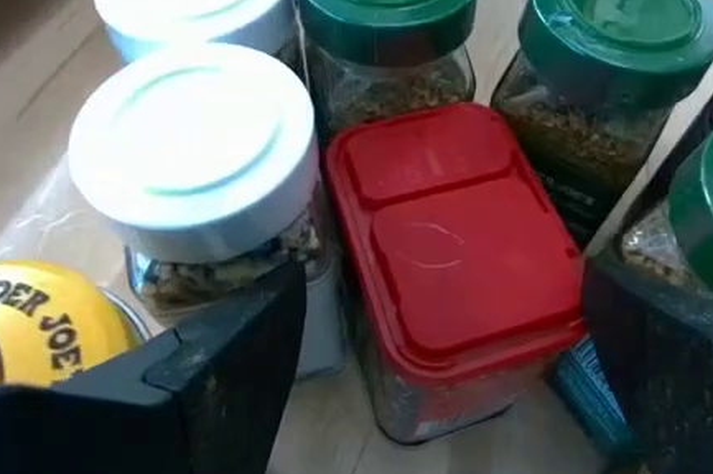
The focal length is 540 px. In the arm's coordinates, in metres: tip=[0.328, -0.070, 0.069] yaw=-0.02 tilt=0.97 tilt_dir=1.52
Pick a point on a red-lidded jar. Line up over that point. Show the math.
Red-lidded jar: pixel (453, 247)
Spot straight below the gripper: (438, 284)
Error right in the picture ≈ 0.004 m
Error up in the picture ≈ 0.007 m
Picture right, in the arm's axes = (cos(yaw), sin(yaw)) = (cos(-0.02), sin(-0.02)) = (1.000, -0.020)
Picture up, in the arm's axes = (-sin(yaw), cos(yaw)) = (0.020, 1.000)
Move = error right * picture right + error up * picture up = 0.004 * (1.000, -0.020) + 0.007 * (0.020, 1.000) = (0.004, 0.007) m
Target = tip + move = (0.328, -0.070) + (0.004, 0.007) = (0.332, -0.063) m
Length of the move = sqrt(0.004^2 + 0.007^2) = 0.008 m
Lined up before moving (within 0.02 m)? 0.008 < 0.02, so yes
